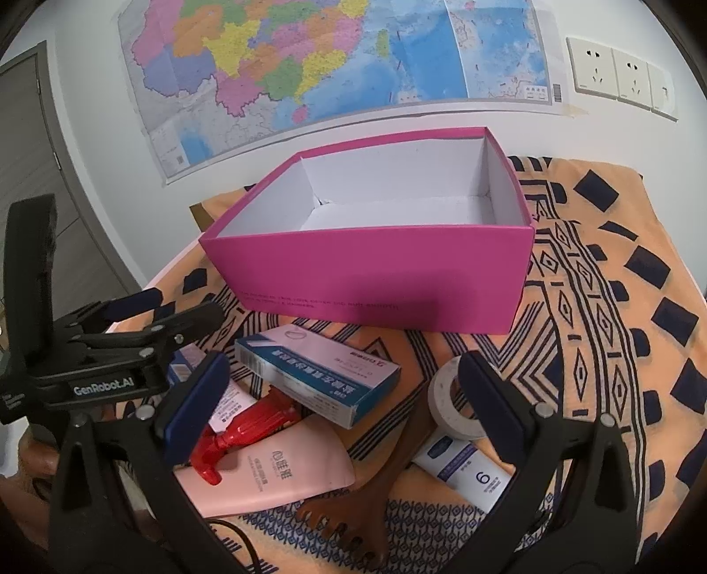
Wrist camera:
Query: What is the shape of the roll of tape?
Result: The roll of tape is ring-shaped, with a round hole in the middle.
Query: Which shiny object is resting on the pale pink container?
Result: The red object
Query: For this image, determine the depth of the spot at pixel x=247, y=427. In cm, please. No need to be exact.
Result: Estimated at 16 centimetres.
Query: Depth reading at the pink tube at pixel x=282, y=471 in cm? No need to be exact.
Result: I'd estimate 14 centimetres.
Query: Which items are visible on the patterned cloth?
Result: The visible items include an open pink box, a smaller blue and white box, a red object, a pale pink container, a brown wooden tool with prongs, a roll of tape and a white and blue tube.
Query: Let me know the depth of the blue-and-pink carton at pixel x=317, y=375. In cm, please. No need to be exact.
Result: 17 centimetres from the camera.
